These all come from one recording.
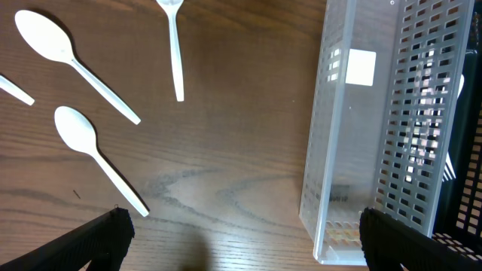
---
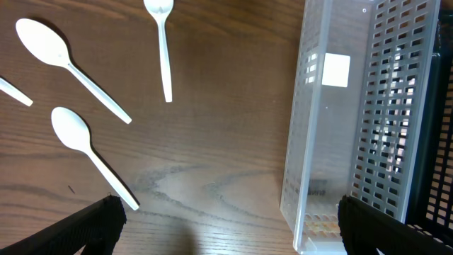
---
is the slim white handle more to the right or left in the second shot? left
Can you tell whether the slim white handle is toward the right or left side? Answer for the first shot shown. left
